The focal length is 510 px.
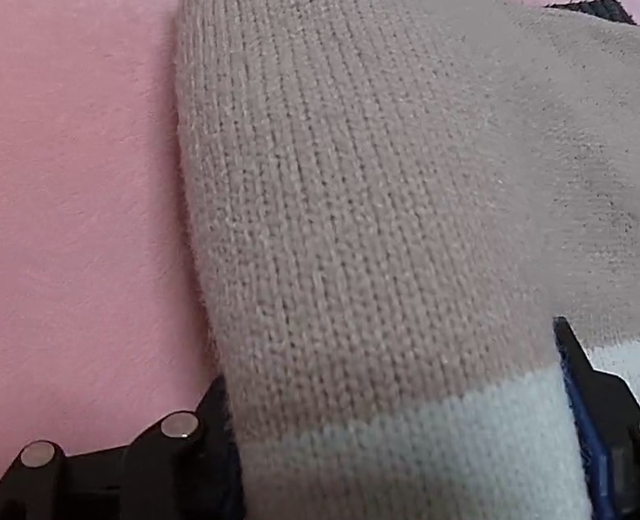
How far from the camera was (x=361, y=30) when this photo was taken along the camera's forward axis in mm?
102

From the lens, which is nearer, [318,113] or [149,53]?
[318,113]

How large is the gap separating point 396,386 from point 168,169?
0.376ft

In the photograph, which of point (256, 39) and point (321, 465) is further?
point (256, 39)

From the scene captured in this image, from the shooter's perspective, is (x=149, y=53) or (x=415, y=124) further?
(x=149, y=53)

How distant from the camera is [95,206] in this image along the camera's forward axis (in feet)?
0.48

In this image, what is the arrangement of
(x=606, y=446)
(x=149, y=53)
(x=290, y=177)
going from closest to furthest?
(x=606, y=446) < (x=290, y=177) < (x=149, y=53)

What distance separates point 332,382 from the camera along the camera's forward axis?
79mm

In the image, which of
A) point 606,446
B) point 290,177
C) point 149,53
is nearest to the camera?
point 606,446

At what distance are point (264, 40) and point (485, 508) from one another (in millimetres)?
99

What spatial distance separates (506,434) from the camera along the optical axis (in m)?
0.07

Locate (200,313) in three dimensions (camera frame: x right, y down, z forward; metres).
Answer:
(-0.036, 0.017, 0.150)

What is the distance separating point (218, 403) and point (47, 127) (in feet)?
0.38

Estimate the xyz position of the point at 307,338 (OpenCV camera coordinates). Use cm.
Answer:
(-0.2, 1.3, 8.2)

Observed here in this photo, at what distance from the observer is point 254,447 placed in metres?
0.08

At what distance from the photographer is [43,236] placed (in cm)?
13.9

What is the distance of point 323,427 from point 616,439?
0.05 m

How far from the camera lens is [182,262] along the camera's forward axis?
6.00 inches

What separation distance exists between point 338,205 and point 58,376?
99mm

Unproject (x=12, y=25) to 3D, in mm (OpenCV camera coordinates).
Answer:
(-129, -86, 161)

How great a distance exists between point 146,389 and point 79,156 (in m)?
0.08

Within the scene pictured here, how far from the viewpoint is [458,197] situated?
0.09 meters

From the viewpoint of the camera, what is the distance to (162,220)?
154 mm
